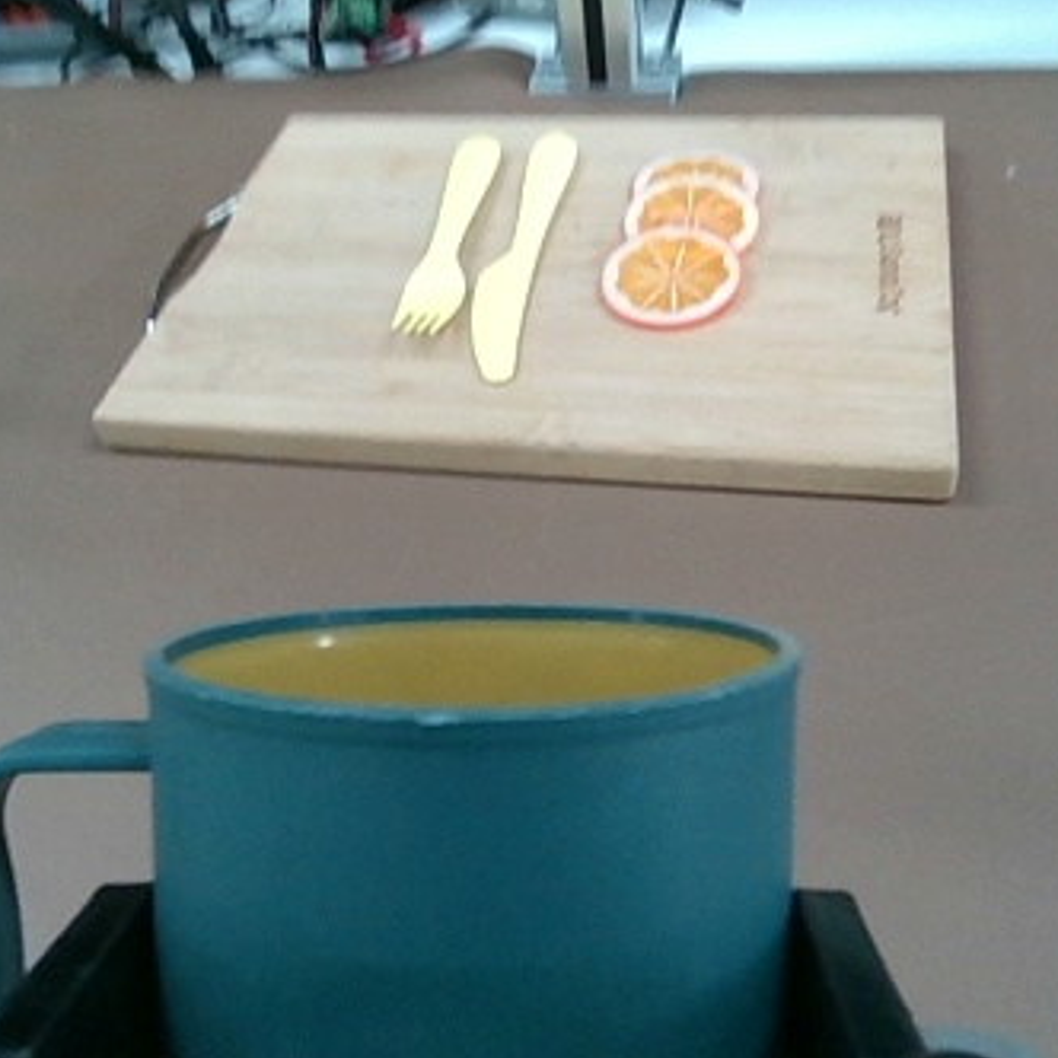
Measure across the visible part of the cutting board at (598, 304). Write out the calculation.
Physical size ≈ 32.6 cm
Edge pixels: (174, 300), (952, 309)
Size in the image = √((952 − 174)² + (309 − 300)²) = 778 px
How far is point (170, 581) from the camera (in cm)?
44.2
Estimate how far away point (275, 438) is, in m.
0.473
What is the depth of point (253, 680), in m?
0.150
